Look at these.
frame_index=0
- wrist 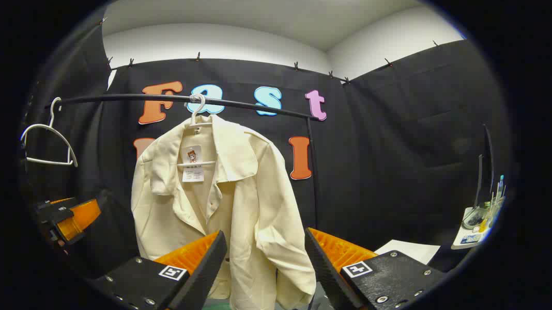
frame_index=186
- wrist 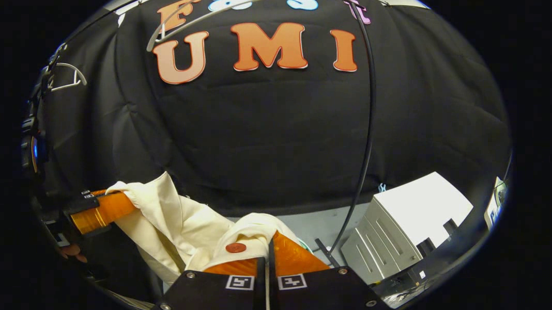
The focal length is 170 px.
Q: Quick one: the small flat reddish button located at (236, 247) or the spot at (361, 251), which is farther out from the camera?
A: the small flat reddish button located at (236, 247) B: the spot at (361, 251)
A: B: the spot at (361, 251)
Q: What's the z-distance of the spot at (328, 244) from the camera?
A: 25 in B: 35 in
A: B: 35 in
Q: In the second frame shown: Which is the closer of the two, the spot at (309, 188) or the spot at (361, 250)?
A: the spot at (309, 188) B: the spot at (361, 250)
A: B: the spot at (361, 250)
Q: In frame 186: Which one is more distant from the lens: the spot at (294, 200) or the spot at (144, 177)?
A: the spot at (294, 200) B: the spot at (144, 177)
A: A: the spot at (294, 200)
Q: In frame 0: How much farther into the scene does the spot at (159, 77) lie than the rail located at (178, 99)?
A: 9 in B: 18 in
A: B: 18 in
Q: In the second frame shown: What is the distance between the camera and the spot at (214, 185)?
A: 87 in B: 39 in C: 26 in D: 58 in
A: B: 39 in
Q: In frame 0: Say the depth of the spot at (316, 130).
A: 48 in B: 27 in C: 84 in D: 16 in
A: A: 48 in
